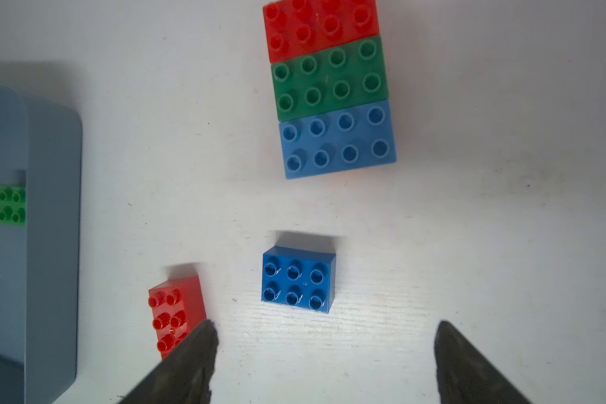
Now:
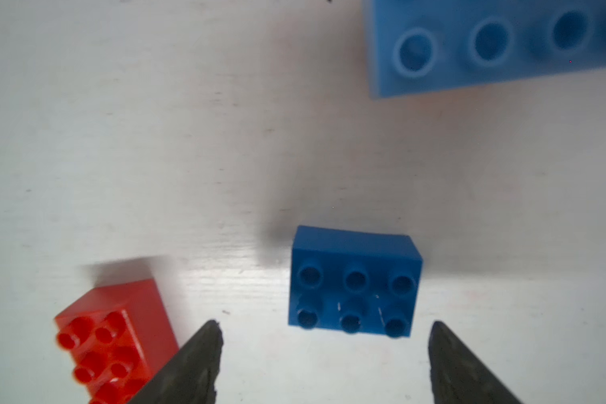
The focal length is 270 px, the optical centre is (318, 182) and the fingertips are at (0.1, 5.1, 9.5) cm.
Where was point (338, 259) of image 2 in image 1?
[284, 261]
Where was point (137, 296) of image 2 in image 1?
[188, 284]
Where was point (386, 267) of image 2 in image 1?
[308, 265]
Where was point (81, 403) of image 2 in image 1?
[154, 343]
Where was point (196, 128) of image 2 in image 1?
[225, 192]
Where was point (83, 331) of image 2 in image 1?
[160, 298]
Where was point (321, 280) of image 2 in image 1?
[275, 272]
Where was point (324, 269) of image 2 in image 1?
[277, 265]
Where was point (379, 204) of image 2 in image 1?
[317, 234]
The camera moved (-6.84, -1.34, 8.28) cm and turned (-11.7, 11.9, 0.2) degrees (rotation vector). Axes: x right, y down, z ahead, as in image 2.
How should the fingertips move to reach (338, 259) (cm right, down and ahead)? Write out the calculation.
Match in image 1: (284, 261)
Lens distortion: small
With the camera's turn undone = (284, 261) rotated by (11.7, -11.9, -0.2) degrees = (227, 206)
Shift in x = 227 - 338 = -111 px
Pixels from centre = 227 - 318 = -91 px
Depth = (focal length · move right - pixels from centre · move ahead) / shift = (270 · (-6.84) - (-91) · 8.28) / (-111) = (-1846.8 - (-753.48)) / (-111) = -1093.32 / (-111) = 9.8 cm
Right of the camera ≈ 0.7 cm
Down from the camera ≈ 2.6 cm
Offset = (right, down, depth) - fingertips = (0.7, 2.6, 9.8) - (0.1, 5.1, 9.5) = (0.6, -2.5, 0.3) cm
Would the fingertips close on that exact spot? no
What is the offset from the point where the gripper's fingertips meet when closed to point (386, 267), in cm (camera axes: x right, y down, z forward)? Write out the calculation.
Match in image 1: (308, 265)
Lens distortion: small
With the camera's turn undone = (308, 265) rotated by (11.7, -11.9, -0.2) degrees = (252, 209)
Shift in x = 252 - 386 = -134 px
Pixels from centre = 252 - 318 = -66 px
Depth = (focal length · move right - pixels from centre · move ahead) / shift = (270 · (-6.84) - (-66) · 8.28) / (-134) = (-1846.8 - (-546.48)) / (-134) = -1300.32 / (-134) = 9.7 cm
Right of the camera ≈ 2.4 cm
Down from the camera ≈ 2.8 cm
Offset = (right, down, depth) - fingertips = (2.4, 2.8, 9.7) - (0.1, 5.1, 9.5) = (2.3, -2.3, 0.2) cm
Would the fingertips close on that exact spot? no
